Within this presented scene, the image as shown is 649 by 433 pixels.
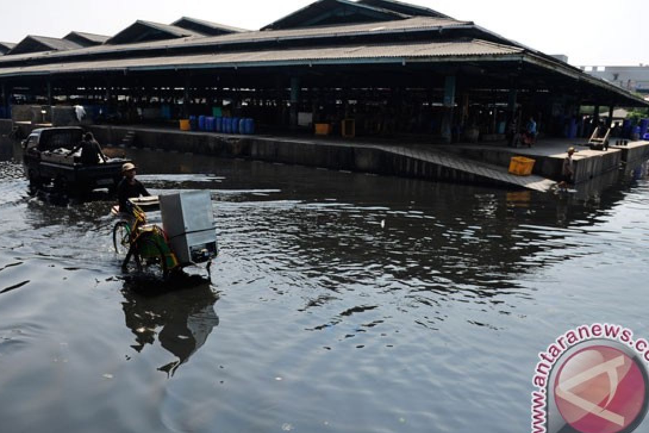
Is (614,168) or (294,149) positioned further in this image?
(614,168)

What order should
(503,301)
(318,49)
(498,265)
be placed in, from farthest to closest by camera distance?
(318,49)
(498,265)
(503,301)

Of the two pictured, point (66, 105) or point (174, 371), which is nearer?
point (174, 371)

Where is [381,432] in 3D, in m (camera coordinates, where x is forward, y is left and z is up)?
(5.00, -0.56, -2.09)

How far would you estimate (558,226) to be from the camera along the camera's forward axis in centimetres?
1413

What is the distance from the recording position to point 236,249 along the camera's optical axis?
10.7 metres

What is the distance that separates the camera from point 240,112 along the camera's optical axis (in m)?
36.4

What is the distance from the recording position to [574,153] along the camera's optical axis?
22.8 metres

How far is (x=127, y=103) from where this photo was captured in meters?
42.9

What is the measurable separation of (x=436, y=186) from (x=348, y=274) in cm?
1106

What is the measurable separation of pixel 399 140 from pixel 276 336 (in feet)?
68.3

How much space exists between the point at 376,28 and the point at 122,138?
16.7m

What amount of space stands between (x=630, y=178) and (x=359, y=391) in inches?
1012

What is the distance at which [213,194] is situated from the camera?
54.5 ft

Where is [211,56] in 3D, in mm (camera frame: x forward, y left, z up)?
(31953, 7020, 9922)

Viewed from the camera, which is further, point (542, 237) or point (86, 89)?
point (86, 89)

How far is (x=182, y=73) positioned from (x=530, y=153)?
23.1 metres

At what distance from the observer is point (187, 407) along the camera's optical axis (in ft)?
17.3

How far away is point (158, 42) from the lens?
41229 millimetres

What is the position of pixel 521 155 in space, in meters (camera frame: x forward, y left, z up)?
(21.17, -7.99, 2.49)

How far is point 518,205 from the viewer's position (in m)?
16.4

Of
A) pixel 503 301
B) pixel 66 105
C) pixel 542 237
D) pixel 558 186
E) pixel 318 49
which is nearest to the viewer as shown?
pixel 503 301

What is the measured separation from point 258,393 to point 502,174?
16.8 metres
